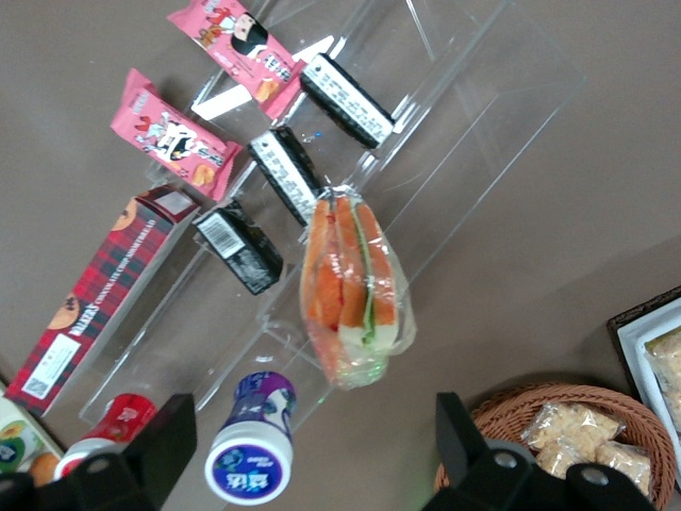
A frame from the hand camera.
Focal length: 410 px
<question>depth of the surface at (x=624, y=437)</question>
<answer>51.0cm</answer>
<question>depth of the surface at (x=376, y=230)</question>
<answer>26.1cm</answer>
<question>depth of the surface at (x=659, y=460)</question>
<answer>50.2cm</answer>
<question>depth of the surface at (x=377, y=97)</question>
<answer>41.9cm</answer>
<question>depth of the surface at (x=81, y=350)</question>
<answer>36.8cm</answer>
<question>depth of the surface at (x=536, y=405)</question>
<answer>45.9cm</answer>
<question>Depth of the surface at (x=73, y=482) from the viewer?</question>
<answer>9.1cm</answer>
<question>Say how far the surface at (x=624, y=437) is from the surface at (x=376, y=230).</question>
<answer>48.1cm</answer>
